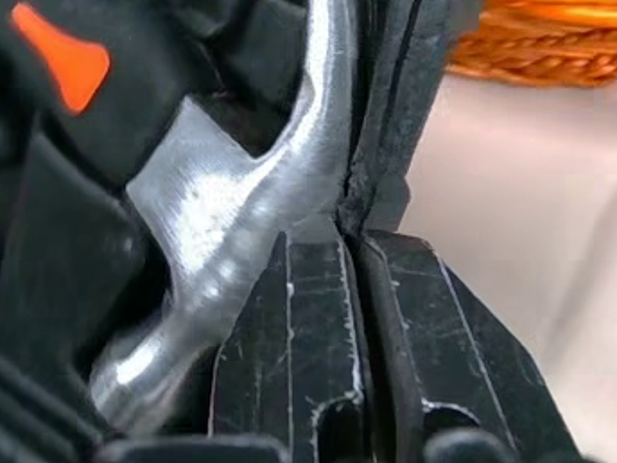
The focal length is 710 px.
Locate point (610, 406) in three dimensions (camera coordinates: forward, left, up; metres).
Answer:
(0.199, -0.085, -0.049)

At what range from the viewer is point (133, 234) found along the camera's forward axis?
127mm

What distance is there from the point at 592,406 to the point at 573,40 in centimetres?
11.4

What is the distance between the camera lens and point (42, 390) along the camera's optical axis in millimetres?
147

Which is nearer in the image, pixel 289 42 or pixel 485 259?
pixel 289 42

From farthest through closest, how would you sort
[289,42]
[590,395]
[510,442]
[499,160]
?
1. [499,160]
2. [590,395]
3. [289,42]
4. [510,442]

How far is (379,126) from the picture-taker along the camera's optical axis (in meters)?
0.112

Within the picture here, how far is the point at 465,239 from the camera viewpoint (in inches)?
9.47

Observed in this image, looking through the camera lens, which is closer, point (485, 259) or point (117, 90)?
point (117, 90)

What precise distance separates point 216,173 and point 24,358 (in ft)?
0.214

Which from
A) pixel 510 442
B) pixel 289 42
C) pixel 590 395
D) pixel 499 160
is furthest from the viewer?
pixel 499 160

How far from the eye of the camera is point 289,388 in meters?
0.068

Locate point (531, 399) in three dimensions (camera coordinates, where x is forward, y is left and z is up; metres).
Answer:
(0.069, -0.022, -0.016)

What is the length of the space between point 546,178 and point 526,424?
214 mm

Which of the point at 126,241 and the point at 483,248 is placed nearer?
the point at 126,241

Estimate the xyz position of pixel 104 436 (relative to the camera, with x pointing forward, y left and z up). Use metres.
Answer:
(0.140, 0.041, -0.041)

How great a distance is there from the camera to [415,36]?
0.348 feet

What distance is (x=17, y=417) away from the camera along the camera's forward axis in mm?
146

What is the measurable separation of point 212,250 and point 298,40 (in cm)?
3.8

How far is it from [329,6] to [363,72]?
0.038ft

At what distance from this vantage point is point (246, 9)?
0.121 m

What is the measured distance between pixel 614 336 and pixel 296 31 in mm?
151

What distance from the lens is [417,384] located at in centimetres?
6.7
